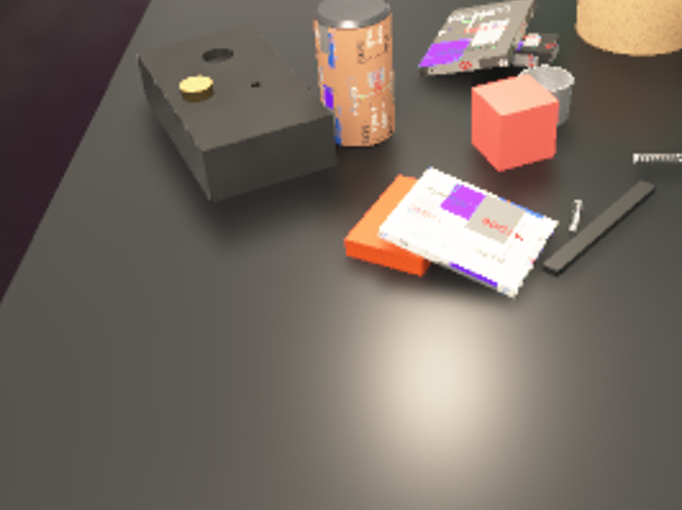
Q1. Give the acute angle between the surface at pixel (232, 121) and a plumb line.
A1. 90 deg

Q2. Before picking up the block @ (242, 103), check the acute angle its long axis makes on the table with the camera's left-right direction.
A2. 66 deg

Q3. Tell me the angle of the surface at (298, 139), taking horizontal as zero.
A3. 89 deg

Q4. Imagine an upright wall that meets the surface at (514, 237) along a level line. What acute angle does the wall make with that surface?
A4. 78 deg

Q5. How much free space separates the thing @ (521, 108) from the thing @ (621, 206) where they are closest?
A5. 8 centimeters

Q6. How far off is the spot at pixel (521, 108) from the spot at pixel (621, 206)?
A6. 12 centimeters

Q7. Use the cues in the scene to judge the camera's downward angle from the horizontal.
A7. 37 deg

